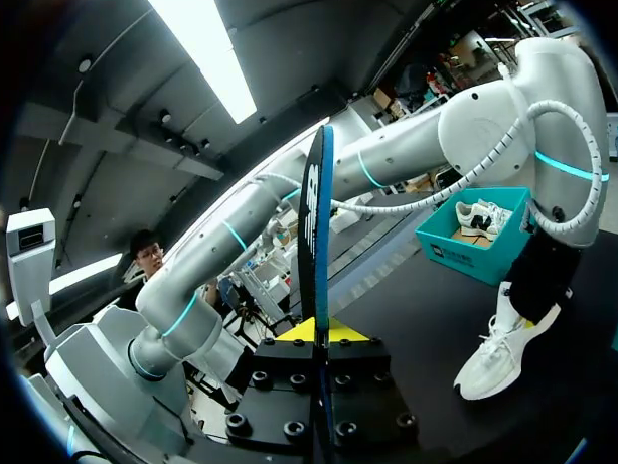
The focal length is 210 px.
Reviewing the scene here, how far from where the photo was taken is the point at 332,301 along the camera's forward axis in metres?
1.024

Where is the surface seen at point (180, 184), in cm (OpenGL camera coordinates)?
(-302.8, 113.1, -424.1)

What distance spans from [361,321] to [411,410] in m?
0.433

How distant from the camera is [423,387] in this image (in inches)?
13.12

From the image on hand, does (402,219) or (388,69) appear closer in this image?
(402,219)

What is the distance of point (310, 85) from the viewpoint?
4.030 m

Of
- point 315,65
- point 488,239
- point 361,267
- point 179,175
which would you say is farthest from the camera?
point 179,175

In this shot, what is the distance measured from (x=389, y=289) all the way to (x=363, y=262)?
415 millimetres

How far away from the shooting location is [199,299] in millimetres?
379

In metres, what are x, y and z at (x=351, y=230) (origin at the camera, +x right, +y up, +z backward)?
(0.386, 0.010, -1.890)

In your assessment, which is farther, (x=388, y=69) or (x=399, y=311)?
(x=388, y=69)

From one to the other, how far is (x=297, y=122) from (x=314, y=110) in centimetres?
52.3

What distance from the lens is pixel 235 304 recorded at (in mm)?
2175

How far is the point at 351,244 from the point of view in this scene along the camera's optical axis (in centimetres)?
158.3

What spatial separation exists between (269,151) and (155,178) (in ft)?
8.415

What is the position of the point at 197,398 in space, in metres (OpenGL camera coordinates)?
(-2.012, -2.830, -2.439)

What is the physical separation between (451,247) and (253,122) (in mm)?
4662

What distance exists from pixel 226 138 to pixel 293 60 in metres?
2.097

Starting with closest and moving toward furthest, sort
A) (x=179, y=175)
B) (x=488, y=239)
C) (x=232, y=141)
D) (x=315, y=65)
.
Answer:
(x=488, y=239)
(x=315, y=65)
(x=179, y=175)
(x=232, y=141)

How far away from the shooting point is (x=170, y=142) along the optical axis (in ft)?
7.758

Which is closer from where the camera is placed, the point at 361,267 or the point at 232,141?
the point at 361,267

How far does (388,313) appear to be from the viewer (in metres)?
0.665

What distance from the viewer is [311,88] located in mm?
4197
